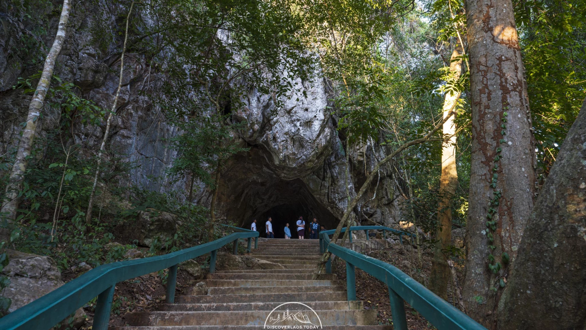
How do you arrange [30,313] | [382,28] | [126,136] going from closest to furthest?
[30,313]
[382,28]
[126,136]

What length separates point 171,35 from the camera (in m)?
8.29

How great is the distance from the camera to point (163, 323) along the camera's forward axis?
108 inches

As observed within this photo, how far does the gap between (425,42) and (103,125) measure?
17653 millimetres

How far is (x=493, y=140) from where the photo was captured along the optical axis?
2678 mm

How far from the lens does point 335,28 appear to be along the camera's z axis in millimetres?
9828

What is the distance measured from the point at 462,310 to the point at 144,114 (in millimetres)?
11621

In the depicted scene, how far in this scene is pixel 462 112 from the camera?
6.63 meters

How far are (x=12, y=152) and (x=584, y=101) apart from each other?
274 inches

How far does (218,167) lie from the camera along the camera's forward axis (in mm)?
7039

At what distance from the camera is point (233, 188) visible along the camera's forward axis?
54.7 ft

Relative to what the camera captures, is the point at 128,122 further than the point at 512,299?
Yes

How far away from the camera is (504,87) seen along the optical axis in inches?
109

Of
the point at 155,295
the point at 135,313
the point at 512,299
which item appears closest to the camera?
the point at 512,299

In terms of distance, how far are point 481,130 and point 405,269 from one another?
6227 mm

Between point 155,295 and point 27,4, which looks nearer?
point 155,295

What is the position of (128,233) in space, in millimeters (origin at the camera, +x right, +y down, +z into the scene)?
(-3244, 1358, 6027)

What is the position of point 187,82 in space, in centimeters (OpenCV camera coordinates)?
(-277, -216, 800)

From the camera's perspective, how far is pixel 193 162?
6496 mm

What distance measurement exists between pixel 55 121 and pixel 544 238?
30.0 feet

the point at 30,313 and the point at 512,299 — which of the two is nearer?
the point at 30,313

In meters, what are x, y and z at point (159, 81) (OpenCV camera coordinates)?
(-4.77, -3.00, 10.93)

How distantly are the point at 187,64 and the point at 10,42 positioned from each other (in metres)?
3.60
